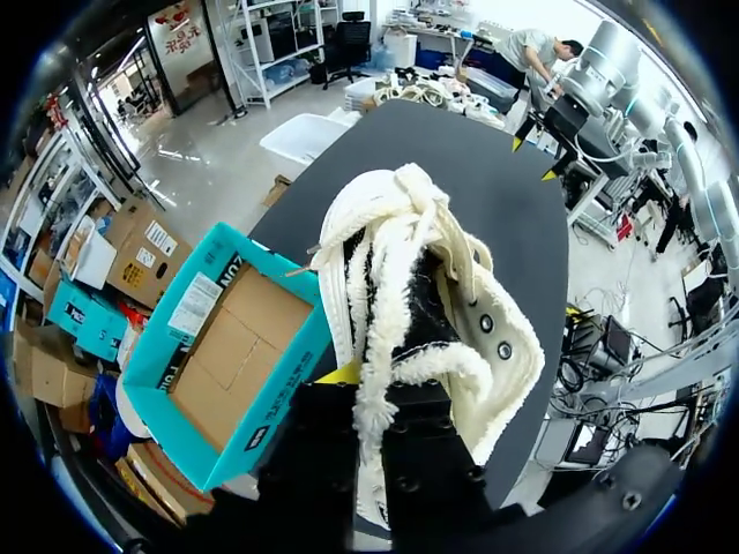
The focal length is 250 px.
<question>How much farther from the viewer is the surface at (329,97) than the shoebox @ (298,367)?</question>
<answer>207.6cm.</answer>
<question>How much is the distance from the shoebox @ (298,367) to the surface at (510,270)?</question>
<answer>42.8cm.</answer>
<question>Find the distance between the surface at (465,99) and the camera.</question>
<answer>114.5cm.</answer>
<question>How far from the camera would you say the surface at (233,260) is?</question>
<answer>39.3cm.</answer>
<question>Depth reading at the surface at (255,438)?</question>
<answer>24.9cm.</answer>
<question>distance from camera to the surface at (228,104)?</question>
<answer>260.4cm.</answer>
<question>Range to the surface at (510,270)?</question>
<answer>44.2cm.</answer>
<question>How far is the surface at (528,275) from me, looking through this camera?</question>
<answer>43.6cm.</answer>
